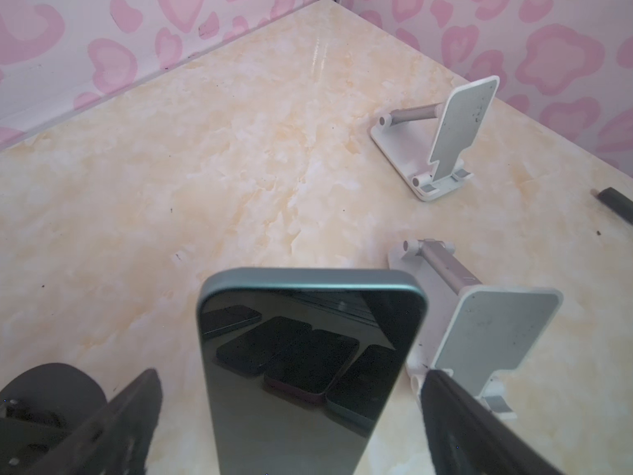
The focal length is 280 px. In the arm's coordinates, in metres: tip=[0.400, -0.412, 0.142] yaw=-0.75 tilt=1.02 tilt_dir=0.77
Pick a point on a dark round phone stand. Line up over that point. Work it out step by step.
Dark round phone stand: at (52, 432)
Going straight down, the gripper lands at: (287, 388)
Offset right in the picture ≈ -0.119 m
Offset up in the picture ≈ -0.015 m
Picture right, in the arm's axes = (cos(yaw), sin(yaw)) = (cos(-0.75), sin(-0.75)) = (0.732, -0.682)
Picture up, in the arm's axes = (-sin(yaw), cos(yaw)) = (0.682, 0.732)
Move = offset right × picture right + offset up × picture up = -0.119 × (0.732, -0.682) + (-0.015) × (0.682, 0.732) = (-0.097, 0.070) m
Goal = tip + move = (0.400, -0.412) + (-0.097, 0.070) = (0.303, -0.342) m
Distance to move = √((-0.097)² + 0.070²) = 0.120 m
Lined up already (within 0.02 m)? 0.120 ≥ 0.02, so no
